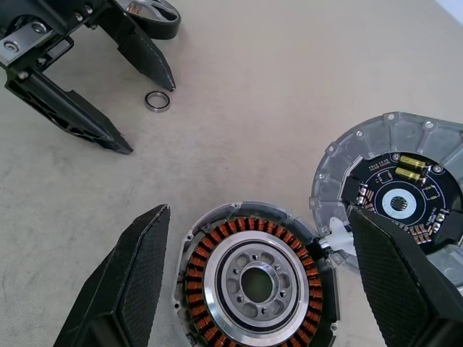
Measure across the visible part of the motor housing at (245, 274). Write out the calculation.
True span ≈ 8.2 cm
Edges: (177, 274), (335, 274)
Apparent span = 335 − 177 = 158 px
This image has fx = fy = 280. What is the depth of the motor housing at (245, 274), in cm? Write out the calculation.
Depth = focal length × true span ÷ apparent span = 280 × 8.2 ÷ 158 = 14.5 cm
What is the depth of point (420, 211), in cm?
12.5
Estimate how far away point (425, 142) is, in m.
0.120
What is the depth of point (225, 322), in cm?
12.5
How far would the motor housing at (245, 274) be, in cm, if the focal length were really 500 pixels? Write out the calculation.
Depth = focal length × true span ÷ apparent span = 500 × 8.2 ÷ 158 = 25.9 cm
